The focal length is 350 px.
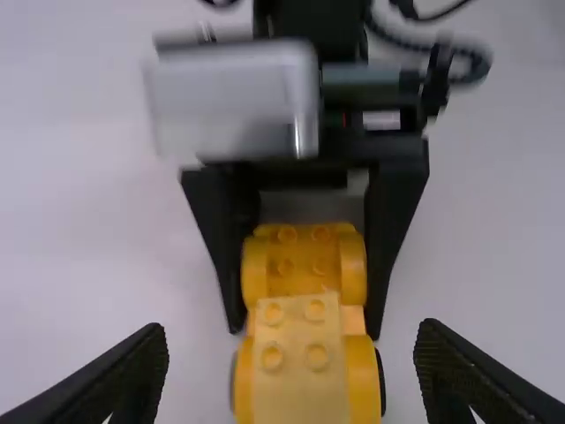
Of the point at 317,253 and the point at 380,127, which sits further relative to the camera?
the point at 317,253

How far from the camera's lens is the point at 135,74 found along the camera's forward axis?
0.917ft

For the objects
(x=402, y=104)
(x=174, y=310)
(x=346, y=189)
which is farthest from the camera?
(x=346, y=189)

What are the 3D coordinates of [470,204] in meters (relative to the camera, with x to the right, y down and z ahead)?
(0.104, -0.006, 0.197)

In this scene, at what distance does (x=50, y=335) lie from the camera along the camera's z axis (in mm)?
182

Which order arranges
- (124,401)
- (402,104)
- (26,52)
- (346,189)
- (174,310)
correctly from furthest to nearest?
(26,52) > (346,189) > (174,310) > (402,104) > (124,401)

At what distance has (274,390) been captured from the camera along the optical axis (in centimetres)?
12.5

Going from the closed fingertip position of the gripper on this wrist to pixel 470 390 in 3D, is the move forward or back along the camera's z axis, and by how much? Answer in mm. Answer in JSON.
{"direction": "back", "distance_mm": 28}

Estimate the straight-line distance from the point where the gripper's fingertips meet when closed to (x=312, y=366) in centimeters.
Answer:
3.8

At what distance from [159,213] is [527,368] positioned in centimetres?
21.0

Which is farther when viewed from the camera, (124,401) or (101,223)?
(101,223)

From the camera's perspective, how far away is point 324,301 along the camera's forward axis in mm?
138

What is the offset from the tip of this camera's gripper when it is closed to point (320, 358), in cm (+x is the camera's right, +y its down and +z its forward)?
(1.1, 1.8, 3.2)

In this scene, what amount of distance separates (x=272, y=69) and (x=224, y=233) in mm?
87

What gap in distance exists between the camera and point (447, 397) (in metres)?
0.081

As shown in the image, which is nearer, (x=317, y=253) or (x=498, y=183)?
(x=317, y=253)

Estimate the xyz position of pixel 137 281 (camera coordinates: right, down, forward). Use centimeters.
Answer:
(-8.6, 3.7, 19.3)

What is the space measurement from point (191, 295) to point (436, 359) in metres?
0.137

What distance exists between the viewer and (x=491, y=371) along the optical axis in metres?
0.064

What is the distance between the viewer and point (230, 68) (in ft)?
0.256

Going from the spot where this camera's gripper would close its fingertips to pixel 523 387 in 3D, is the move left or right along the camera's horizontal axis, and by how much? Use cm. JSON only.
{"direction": "right", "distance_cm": 4.0}

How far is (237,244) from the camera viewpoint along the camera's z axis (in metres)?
0.160

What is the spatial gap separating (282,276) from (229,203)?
42mm

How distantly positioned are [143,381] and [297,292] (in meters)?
0.086

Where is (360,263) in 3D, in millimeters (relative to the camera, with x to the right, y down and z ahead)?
(31, 21, 152)

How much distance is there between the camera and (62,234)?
0.696 ft

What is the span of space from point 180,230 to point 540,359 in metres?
0.195
